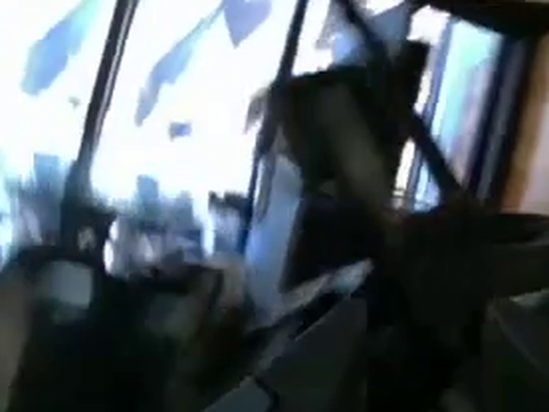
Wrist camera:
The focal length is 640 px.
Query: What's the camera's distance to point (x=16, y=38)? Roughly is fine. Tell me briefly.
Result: Looking through the camera, point (x=16, y=38) is about 2831 mm away.
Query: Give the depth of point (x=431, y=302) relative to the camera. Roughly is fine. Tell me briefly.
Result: Point (x=431, y=302) appears at a camera distance of 178 mm.
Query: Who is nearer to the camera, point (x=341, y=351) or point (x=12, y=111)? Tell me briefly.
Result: Of point (x=341, y=351) and point (x=12, y=111), the shallower in depth is point (x=341, y=351).
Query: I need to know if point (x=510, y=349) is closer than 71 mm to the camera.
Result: Nope.
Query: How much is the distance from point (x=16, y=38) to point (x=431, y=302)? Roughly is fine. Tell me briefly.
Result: The distance separating point (x=16, y=38) and point (x=431, y=302) is roughly 2956 mm.
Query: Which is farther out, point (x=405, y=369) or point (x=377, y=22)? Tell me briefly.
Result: Between point (x=405, y=369) and point (x=377, y=22), the greater distance from the camera belongs to point (x=377, y=22).
